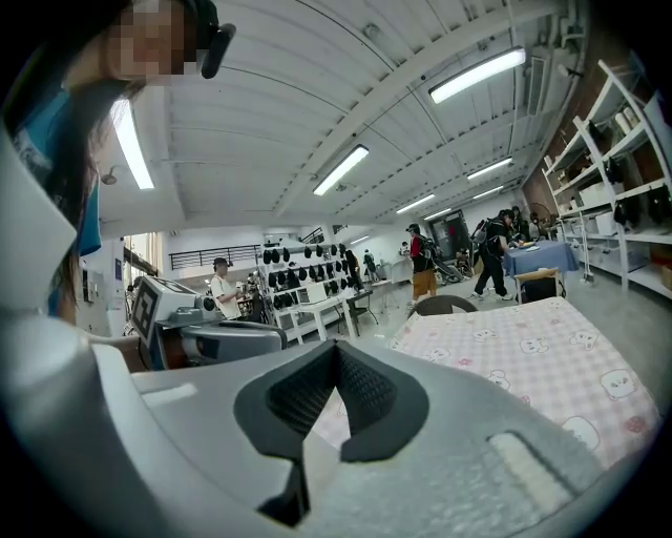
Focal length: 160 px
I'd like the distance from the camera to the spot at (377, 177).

Roughly 320.2 cm from the viewpoint.

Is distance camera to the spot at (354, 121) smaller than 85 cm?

Nope

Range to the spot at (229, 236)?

The depth is 753.4 cm.

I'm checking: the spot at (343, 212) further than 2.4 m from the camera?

Yep

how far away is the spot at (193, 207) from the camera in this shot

The camera is 241.1 cm from the spot at (193, 207).

